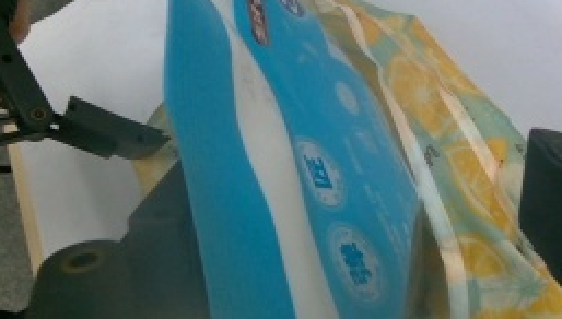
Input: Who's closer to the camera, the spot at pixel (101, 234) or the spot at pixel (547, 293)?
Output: spot at pixel (547, 293)
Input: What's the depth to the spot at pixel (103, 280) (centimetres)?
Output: 6.6
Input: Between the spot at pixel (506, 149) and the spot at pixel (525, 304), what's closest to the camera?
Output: spot at pixel (525, 304)
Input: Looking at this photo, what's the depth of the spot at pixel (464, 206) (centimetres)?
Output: 18.4
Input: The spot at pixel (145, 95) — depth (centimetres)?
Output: 38.4
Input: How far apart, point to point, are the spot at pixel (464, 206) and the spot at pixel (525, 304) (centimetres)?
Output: 4.7
